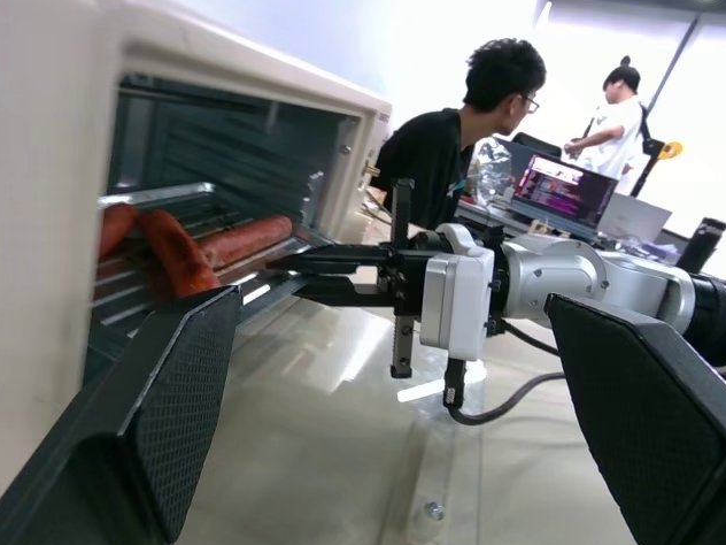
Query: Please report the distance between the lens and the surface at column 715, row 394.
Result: 6.1 cm
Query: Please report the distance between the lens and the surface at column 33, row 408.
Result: 14.2 cm
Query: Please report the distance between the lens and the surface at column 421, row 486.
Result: 27.4 cm
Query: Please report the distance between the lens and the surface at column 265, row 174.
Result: 41.1 cm
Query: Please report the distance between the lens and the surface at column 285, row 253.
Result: 31.6 cm
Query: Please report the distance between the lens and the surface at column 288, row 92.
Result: 20.1 cm
